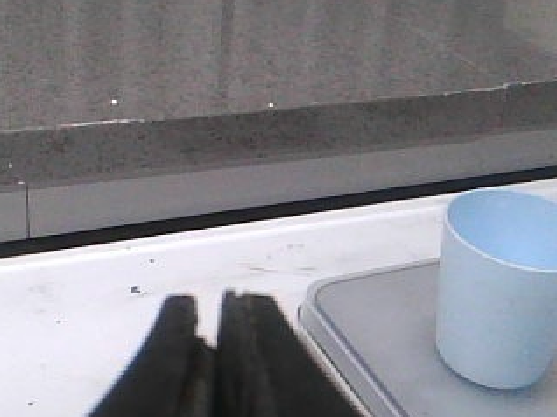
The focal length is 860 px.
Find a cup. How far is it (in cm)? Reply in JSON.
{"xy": [493, 291], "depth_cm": 40.6}
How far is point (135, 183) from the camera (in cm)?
60.0
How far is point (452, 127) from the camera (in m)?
0.67
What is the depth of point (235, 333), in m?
0.11
